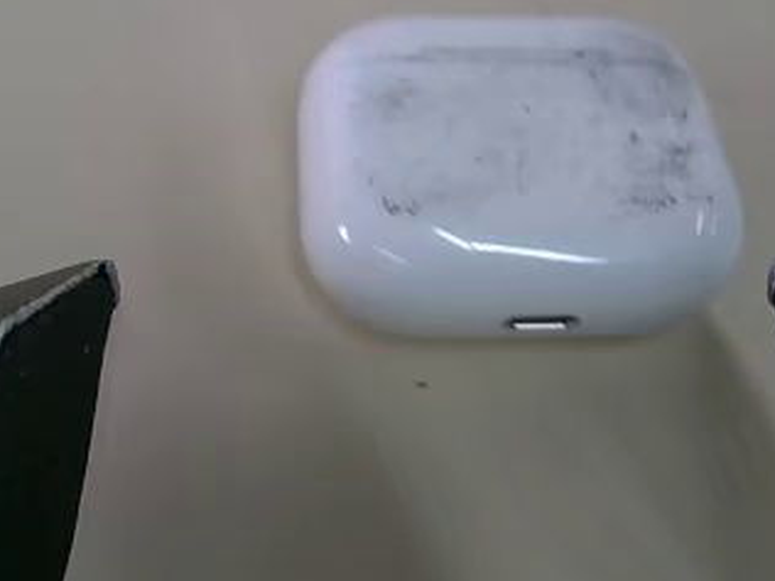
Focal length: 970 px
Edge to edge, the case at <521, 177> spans 5 centimeters.
